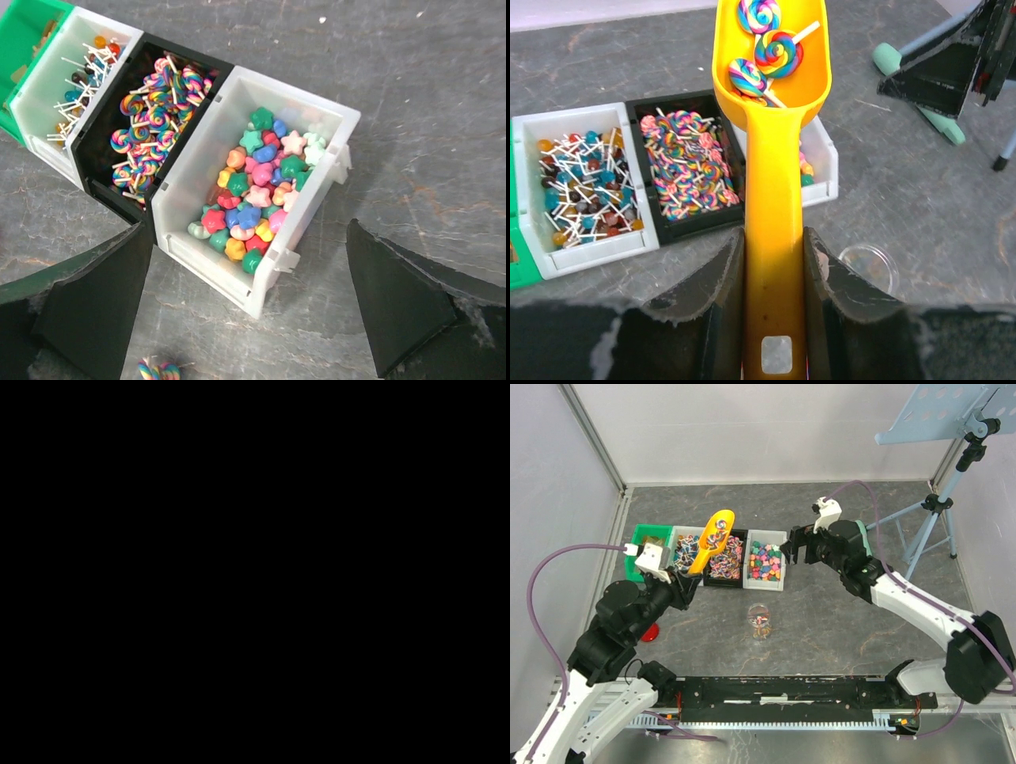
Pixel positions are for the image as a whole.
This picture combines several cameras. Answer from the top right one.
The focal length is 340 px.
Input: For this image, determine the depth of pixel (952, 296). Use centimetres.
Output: 45.7
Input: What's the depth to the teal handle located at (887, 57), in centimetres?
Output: 62.3
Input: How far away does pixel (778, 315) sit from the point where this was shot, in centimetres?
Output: 11.8
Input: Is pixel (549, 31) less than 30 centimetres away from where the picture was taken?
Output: No
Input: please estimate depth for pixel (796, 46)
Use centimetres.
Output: 18.3
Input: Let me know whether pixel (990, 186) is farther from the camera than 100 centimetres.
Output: No
